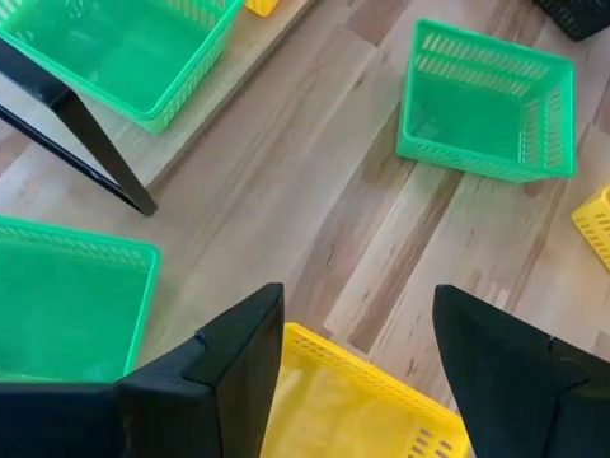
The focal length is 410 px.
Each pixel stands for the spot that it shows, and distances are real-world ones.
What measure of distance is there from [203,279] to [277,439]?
13.3 centimetres

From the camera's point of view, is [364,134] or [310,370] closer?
[310,370]

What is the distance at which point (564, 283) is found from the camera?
1.201 feet

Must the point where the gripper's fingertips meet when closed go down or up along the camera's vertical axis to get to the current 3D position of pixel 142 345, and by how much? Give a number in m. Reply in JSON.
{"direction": "down", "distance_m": 0.066}

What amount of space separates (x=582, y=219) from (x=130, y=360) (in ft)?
1.28

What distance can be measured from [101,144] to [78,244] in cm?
11.3

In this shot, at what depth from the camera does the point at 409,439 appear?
1.035 ft

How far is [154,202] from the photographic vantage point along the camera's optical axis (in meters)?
0.33

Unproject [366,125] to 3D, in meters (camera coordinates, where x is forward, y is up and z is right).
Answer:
(0.371, 0.094, 0.056)

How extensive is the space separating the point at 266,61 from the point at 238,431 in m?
0.35

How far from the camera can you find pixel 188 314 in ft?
1.04

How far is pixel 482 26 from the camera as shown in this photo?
1.352ft

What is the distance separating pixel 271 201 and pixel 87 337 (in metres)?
0.17

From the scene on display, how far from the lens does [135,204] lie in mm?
295

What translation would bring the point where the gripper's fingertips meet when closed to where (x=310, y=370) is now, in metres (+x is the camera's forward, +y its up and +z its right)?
(0.210, -0.090, -0.012)

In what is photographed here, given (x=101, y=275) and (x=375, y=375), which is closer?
(x=375, y=375)

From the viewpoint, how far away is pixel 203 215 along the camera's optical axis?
0.34m

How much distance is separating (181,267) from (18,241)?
11.0 cm

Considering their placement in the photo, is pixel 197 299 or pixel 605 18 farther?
pixel 605 18

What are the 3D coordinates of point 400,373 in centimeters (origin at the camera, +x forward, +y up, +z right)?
(33.0, -11.8, 7.8)

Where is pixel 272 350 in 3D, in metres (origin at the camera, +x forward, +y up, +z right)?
(0.090, -0.026, -0.007)

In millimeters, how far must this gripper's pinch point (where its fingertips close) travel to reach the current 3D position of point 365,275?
238

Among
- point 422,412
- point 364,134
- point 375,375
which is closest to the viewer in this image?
point 375,375

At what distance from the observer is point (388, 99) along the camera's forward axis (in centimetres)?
37.9

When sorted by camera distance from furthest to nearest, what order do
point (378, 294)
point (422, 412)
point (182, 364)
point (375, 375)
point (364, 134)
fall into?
point (364, 134) > point (378, 294) > point (422, 412) > point (375, 375) > point (182, 364)

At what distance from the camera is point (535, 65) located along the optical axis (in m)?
0.35

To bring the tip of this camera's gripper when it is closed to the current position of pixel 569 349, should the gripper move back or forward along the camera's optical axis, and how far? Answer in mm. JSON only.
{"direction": "back", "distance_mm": 40}
